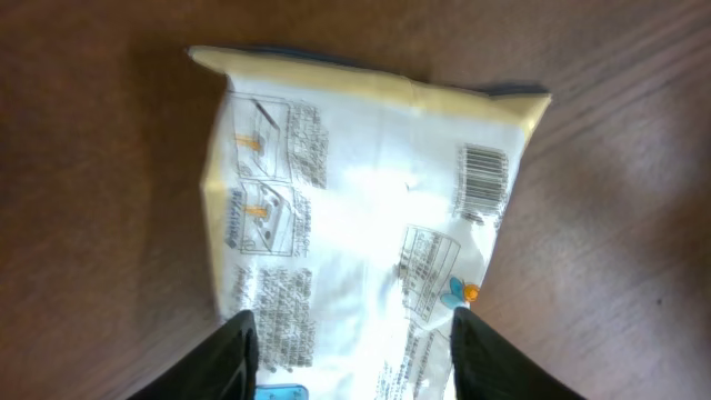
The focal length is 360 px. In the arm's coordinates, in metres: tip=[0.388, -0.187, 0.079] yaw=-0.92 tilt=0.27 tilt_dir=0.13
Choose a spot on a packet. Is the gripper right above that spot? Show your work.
Packet: pixel (356, 200)
Where the gripper would land: (340, 272)
Offset right in the image ≈ 0.006 m
Offset up in the image ≈ 0.026 m
Image right, in the arm's axes = (cos(yaw), sin(yaw)) = (cos(-0.92), sin(-0.92)) = (0.606, -0.796)
Image up, in the arm's axes = (-sin(yaw), cos(yaw)) = (0.796, 0.606)
Move = offset right * image right + offset up * image up = 0.006 * (0.606, -0.796) + 0.026 * (0.796, 0.606) = (0.024, 0.011) m
New position = tip + move = (0.388, -0.187) + (0.024, 0.011) = (0.412, -0.176) m
Distance to move = sqrt(0.024^2 + 0.011^2) = 0.026 m
Lined up (within 0.02 m)? 0.026 >= 0.02, so no
